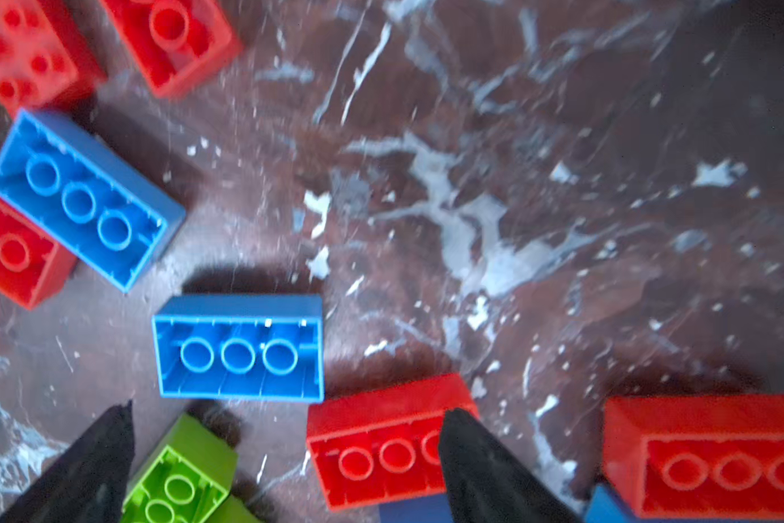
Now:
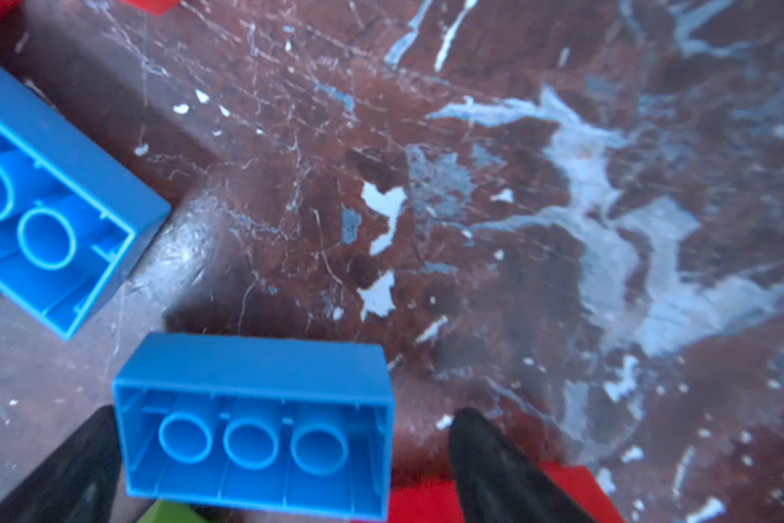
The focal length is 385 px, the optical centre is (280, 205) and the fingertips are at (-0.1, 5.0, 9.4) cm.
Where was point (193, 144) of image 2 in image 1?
[199, 173]
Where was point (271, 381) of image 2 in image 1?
[249, 312]
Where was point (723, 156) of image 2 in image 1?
[513, 168]
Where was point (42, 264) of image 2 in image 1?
[111, 246]
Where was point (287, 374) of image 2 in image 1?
[259, 307]
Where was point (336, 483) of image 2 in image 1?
[291, 379]
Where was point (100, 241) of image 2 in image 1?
[144, 233]
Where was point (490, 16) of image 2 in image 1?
[369, 92]
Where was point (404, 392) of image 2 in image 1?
[341, 330]
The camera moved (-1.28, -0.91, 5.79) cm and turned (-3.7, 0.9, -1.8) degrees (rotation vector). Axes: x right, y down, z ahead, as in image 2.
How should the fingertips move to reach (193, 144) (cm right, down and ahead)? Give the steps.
Match in image 1: (199, 173)
Lens distortion: small
Corrected for the turn = (199, 173) rotated by (3.7, -0.9, 1.8) degrees = (193, 145)
Parallax in y = 145 - 144 = 1 px, too small to triangulate
Estimated depth ≈ 9.7 cm
Right of the camera = (x - centre x) * depth / focal length = (193 - 280) * 9.7 / 385 = -2.2 cm
Down from the camera = (y - centre y) * depth / focal length = (144 - 205) * 9.7 / 385 = -1.5 cm
Offset = (right, down, depth) - fingertips = (-2.2, -1.5, 9.7) - (-0.1, 5.0, 9.4) = (-2.1, -6.5, 0.3) cm
Would closing now pinch that exact spot? no
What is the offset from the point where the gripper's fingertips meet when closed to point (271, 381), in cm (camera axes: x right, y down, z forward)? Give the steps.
Match in image 1: (249, 312)
Lens distortion: small
Corrected for the turn = (249, 312) rotated by (3.7, -0.9, 1.8) degrees = (241, 285)
Parallax in y = 285 - 381 = -96 px
Pixels from centre = 285 - 205 = 80 px
Depth = (focal length * move down - pixels from centre * move ahead) / parallax = (385 * (-0.91) - 80 * 5.79) / (-96) = (-350.35 - 463.2) / (-96) = -813.55 / (-96) = 8.5 cm
Right of the camera ≈ -0.2 cm
Down from the camera ≈ 3.6 cm
Offset = (right, down, depth) - fingertips = (-0.2, 3.6, 8.5) - (-0.1, 5.0, 9.4) = (-0.1, -1.4, -0.9) cm
Would closing now pinch that exact spot? maybe
